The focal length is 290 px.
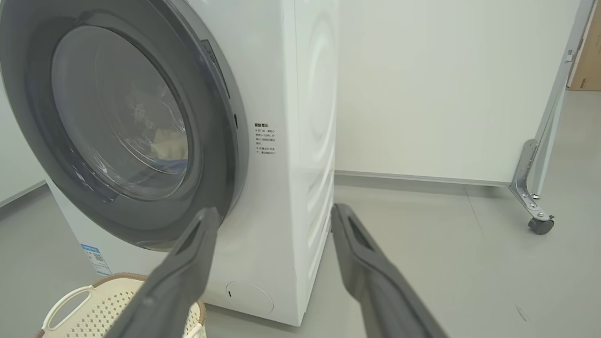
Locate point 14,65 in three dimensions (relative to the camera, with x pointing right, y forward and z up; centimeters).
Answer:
(-48.1, 43.4, 17.5)

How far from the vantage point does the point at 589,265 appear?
77.3cm

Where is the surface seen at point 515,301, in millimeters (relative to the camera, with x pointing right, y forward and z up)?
(493, 684, -306)

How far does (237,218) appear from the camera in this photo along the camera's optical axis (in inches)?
19.17

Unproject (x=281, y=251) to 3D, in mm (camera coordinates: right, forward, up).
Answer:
(-34, 495, -143)

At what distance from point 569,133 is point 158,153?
1.968 m

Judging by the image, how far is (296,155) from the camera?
0.429 m

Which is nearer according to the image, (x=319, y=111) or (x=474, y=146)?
(x=319, y=111)

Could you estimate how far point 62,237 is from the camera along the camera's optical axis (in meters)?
0.952

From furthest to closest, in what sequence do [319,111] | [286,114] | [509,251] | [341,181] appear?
[341,181]
[509,251]
[319,111]
[286,114]

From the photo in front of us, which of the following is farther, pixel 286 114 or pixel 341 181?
pixel 341 181

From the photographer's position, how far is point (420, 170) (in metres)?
1.083

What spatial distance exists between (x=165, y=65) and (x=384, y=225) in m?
0.799

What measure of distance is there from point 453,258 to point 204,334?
673 millimetres

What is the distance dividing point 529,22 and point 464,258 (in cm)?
67.0

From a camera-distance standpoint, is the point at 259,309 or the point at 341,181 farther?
the point at 341,181

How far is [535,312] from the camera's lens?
2.156ft

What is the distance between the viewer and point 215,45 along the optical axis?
35.5 centimetres

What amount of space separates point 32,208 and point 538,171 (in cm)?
198.6

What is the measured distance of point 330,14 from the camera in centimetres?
53.6

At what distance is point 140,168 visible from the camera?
22.96 inches

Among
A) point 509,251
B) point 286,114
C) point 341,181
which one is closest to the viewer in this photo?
point 286,114

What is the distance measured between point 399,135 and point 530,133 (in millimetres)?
390
